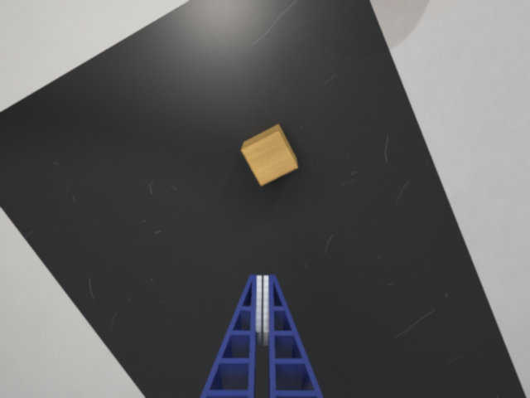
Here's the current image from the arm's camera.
To get my fingers lined up with the spot at [467, 46], which way and how far do I move sideways (cm)?
Answer: 10.0 right
So is the spot at [57, 212] left of the fingers, or right of them?
Answer: left
Need depth of the cube from the camera. (Unit: cm) Digits only.
Answer: 20.6
